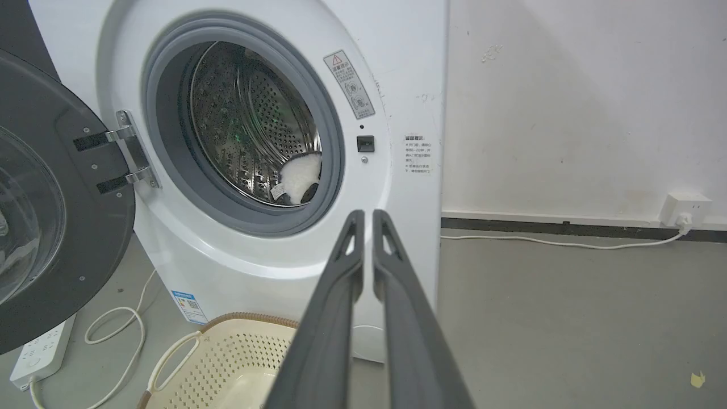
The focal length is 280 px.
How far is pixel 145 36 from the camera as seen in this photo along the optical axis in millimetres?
374

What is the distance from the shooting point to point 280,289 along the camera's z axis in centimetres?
52.4

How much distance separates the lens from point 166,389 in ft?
1.486

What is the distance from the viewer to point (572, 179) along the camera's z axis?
2.616ft

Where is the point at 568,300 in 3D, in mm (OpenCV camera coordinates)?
(512, 246, 673)

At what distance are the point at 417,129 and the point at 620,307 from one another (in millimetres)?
720

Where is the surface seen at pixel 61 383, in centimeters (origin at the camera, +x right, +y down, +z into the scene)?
(-71.8, 43.4, 60.7)

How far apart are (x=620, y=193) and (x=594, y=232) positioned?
135 millimetres

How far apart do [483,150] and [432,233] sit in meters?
0.573

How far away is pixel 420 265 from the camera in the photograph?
16.03 inches

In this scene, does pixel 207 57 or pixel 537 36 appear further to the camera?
pixel 537 36

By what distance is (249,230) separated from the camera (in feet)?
1.637

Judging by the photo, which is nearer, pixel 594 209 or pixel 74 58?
pixel 74 58

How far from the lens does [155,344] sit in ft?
2.238

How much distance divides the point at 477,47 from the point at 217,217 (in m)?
0.753

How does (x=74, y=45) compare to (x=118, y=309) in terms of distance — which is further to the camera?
(x=118, y=309)

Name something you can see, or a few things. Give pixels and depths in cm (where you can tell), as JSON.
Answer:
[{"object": "gasket", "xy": [330, 170], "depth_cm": 39.2}, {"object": "socket", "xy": [684, 207]}, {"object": "white power strip", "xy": [40, 355]}]

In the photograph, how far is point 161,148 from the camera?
1.512 feet
